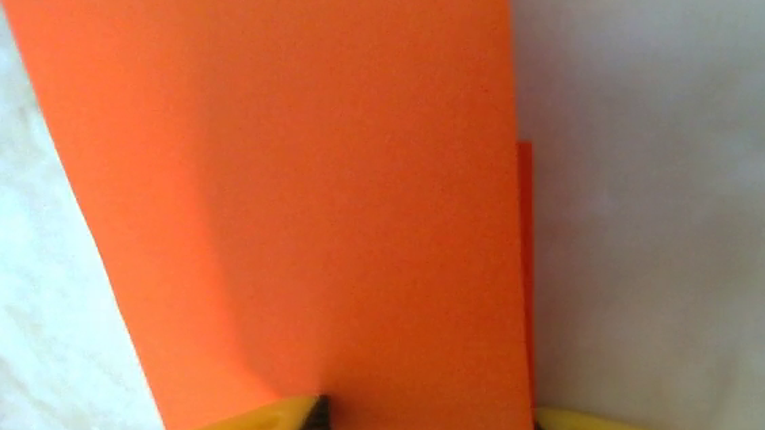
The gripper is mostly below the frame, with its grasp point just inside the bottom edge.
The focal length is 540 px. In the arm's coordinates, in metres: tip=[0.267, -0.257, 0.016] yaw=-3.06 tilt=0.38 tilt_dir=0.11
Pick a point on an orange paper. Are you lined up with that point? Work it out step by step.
Orange paper: at (299, 171)
Where the gripper would land: (429, 424)
Offset right in the image ~ -0.019 m
Offset up in the image ~ 0.046 m
Image right, in the arm's axes = (cos(yaw), sin(yaw)) = (cos(-3.06), sin(-3.06)) = (-0.997, -0.082)
Image up, in the arm's axes = (-sin(yaw), cos(yaw)) = (0.082, -0.997)
Move = offset right * image right + offset up * image up = -0.019 * (-0.997, -0.082) + 0.046 * (0.082, -0.997) = (0.023, -0.044) m
Target = tip + move = (0.267, -0.257) + (0.023, -0.044) = (0.290, -0.301) m
Length of the move = sqrt(0.023**2 + (-0.044)**2) = 0.050 m
Lined up (within 0.02 m)? 0.050 >= 0.02, so no
